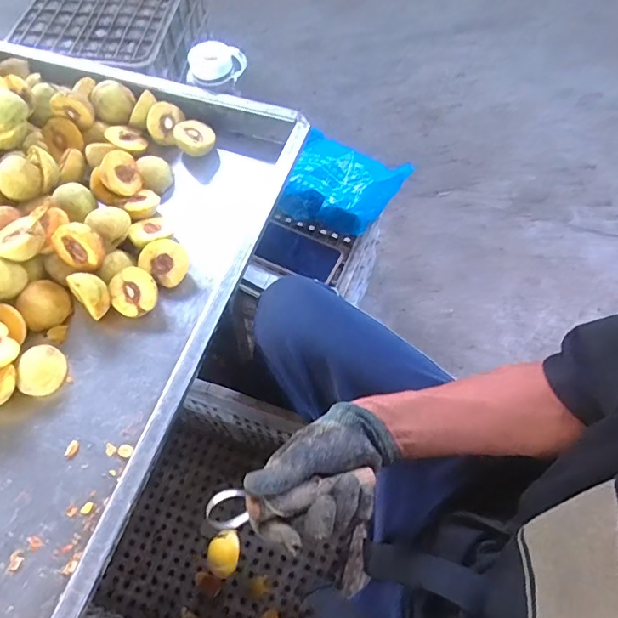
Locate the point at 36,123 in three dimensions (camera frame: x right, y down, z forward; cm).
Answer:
(-41.1, -28.0, 72.0)

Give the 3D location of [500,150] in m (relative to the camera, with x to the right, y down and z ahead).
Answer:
(0.476, -0.397, 1.239)

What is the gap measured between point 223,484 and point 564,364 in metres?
0.633

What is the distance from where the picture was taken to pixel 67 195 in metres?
0.626

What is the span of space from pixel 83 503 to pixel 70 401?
0.117 m

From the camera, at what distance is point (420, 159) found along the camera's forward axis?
1249 mm

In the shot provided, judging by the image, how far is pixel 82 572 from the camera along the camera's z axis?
43.1 centimetres

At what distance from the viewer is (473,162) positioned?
123.6cm

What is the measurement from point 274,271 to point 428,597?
49.1 centimetres

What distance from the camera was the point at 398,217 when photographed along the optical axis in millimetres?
1177

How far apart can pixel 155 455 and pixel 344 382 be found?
8.09 inches

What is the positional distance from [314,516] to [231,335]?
1.599 feet

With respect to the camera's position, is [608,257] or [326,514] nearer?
[326,514]

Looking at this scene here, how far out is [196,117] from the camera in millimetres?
751

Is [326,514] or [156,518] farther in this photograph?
[156,518]

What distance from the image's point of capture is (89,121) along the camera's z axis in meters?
0.711

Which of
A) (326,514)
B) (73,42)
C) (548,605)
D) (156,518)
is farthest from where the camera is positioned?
(73,42)

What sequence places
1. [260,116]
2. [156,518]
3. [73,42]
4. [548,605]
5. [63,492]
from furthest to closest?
[73,42]
[156,518]
[260,116]
[63,492]
[548,605]

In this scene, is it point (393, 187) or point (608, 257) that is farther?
point (608, 257)

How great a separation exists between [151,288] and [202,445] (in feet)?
1.282

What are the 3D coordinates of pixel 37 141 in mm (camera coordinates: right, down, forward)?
(-378, -233, 664)

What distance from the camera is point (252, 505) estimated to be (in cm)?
38.9

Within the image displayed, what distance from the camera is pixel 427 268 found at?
109.8cm
